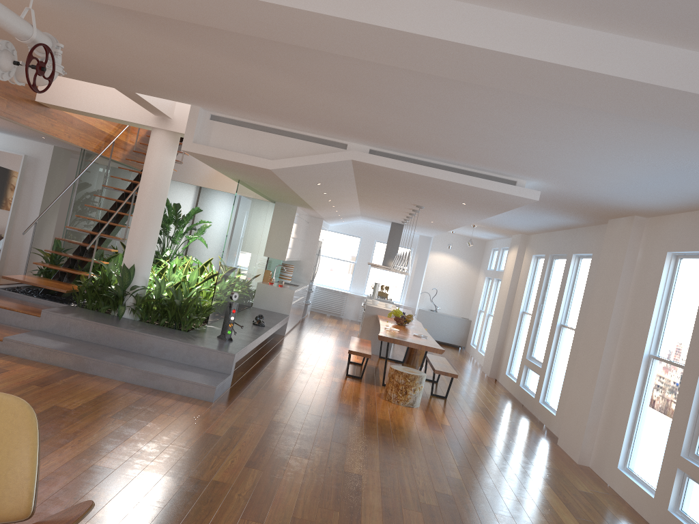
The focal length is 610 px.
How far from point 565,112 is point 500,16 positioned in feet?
3.53

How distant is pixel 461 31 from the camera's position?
8.46 ft

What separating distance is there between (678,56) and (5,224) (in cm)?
1044

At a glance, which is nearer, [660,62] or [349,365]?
[660,62]

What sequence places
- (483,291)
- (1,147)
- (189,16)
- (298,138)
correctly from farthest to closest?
(483,291) > (1,147) > (298,138) > (189,16)

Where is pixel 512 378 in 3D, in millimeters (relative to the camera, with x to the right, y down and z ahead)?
(2756, 1962, 10204)

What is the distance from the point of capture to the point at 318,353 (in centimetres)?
959

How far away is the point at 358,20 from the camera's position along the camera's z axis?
8.51 ft

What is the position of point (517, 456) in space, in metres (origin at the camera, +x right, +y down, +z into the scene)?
(1.73, 1.99, 6.22)

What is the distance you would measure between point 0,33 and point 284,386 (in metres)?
4.38

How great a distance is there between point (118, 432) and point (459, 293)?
11.5m

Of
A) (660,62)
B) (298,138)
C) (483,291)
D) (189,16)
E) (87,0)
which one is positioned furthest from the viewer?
(483,291)

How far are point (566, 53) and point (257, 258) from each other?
799cm

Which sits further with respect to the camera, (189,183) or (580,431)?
(189,183)

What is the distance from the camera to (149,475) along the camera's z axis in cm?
383

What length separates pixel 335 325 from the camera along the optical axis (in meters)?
13.8

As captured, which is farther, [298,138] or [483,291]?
[483,291]

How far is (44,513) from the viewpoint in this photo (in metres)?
3.11

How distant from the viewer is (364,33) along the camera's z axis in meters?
2.71

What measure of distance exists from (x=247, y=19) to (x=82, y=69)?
308 centimetres

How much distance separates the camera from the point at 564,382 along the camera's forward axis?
767cm

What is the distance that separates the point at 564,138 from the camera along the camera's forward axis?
4.00 m

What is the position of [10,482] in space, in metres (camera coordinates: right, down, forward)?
(-1.37, 0.89, 2.44)
